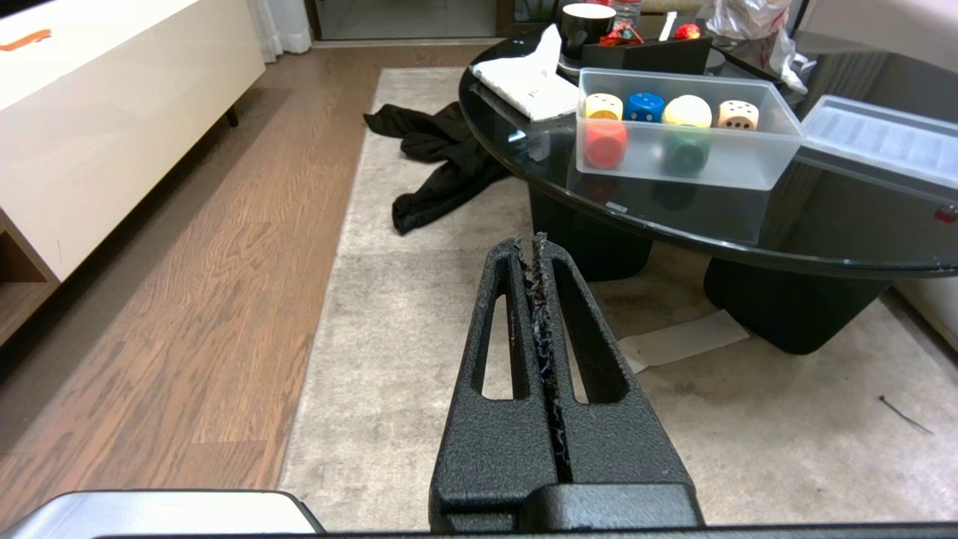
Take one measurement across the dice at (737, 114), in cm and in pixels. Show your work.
True size ≈ 4.8 cm
Edges: (719, 113), (758, 116)
Apparent size = √((758 − 719)² + (116 − 113)²) = 39 px
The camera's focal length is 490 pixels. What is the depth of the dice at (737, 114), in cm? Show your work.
Distance from the camera = focal length × true size ÷ apparent size = 490 × 4.8 ÷ 39 = 60.3 cm
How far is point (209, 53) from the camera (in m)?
1.388
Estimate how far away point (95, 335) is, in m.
0.954
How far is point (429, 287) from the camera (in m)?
1.057
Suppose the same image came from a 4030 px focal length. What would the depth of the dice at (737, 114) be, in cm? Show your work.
Distance from the camera = focal length × true size ÷ apparent size = 4030 × 4.8 ÷ 39 = 496.0 cm
